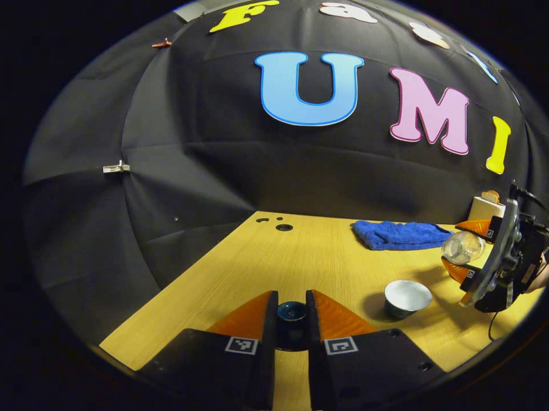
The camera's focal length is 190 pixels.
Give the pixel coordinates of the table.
(x=287, y=257)
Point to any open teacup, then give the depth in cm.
(x=406, y=297), 19 cm
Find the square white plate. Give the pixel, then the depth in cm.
There isn't a square white plate in this view.
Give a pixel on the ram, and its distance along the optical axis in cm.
I don't see the ram anywhere in the frame.
